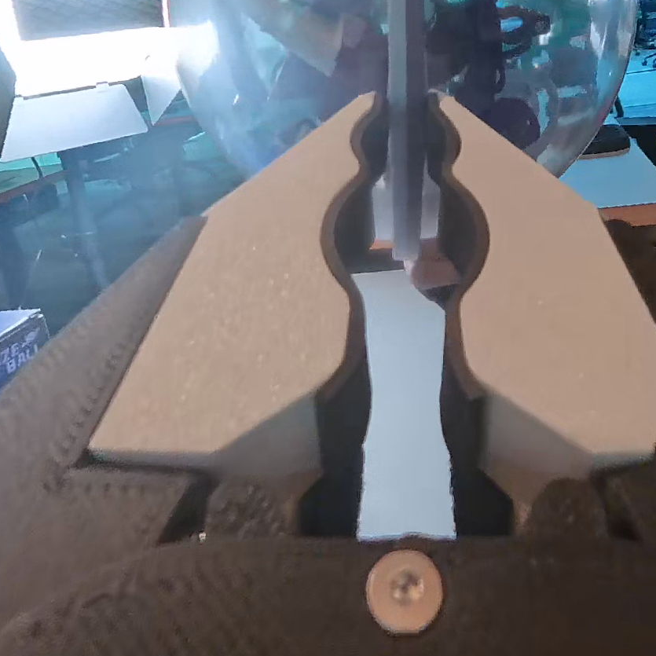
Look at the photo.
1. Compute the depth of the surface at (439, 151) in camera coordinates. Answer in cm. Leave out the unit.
11.4
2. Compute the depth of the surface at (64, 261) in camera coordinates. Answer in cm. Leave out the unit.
389.6
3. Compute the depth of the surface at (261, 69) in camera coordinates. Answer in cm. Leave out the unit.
15.4
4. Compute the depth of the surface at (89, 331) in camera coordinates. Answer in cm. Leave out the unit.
8.4
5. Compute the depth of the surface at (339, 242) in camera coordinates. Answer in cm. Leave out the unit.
9.9
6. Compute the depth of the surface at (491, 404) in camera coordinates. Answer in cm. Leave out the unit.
7.2
